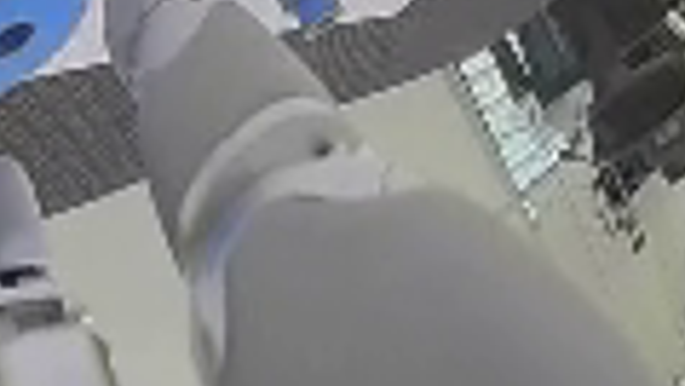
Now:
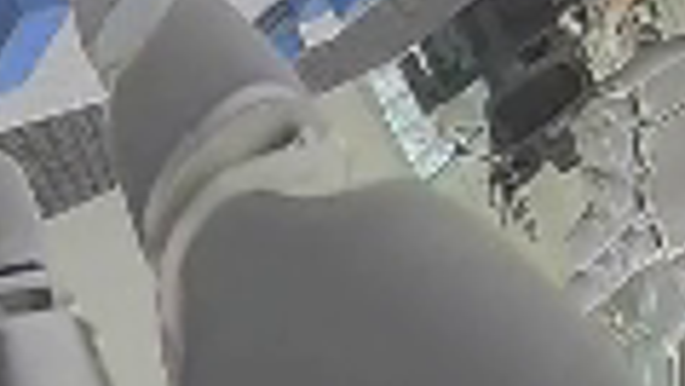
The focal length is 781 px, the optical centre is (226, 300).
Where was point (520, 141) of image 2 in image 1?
[626, 147]
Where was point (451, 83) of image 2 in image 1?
[554, 83]
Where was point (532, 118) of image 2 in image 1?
[638, 123]
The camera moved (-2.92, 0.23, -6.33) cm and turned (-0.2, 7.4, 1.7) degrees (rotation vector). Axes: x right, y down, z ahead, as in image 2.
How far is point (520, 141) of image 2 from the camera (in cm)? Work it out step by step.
Match in image 1: (626, 147)
Lens distortion: too large to triangulate
Depth by eye ≈ 207.5 cm
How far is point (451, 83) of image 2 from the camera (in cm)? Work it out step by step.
Match in image 1: (554, 83)
Lens distortion: too large to triangulate
Depth by eye ≈ 203.2 cm
